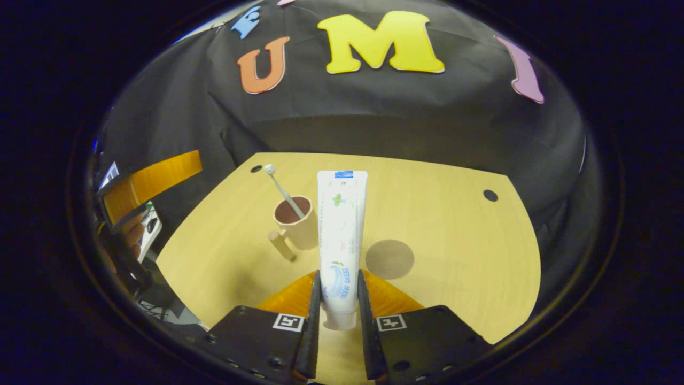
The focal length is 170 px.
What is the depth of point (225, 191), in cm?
56.8
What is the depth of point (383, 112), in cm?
46.6
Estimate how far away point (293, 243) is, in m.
0.35
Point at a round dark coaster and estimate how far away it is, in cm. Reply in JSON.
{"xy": [390, 259], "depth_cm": 32.3}
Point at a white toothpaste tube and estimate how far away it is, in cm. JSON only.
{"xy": [342, 224], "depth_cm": 11.3}
